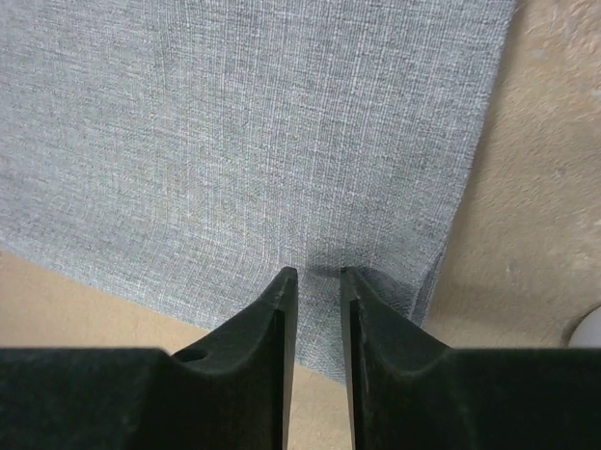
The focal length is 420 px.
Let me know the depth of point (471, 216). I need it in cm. Estimated at 12.5 cm.
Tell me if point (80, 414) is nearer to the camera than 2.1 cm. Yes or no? No.
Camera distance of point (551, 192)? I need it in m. 0.113 m or so.
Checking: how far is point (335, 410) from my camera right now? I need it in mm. Point (335, 410) sits about 182 mm away.
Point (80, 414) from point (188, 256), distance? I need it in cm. About 15.0 cm, straight-line.
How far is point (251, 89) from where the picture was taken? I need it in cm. Maybe 13.9 cm.
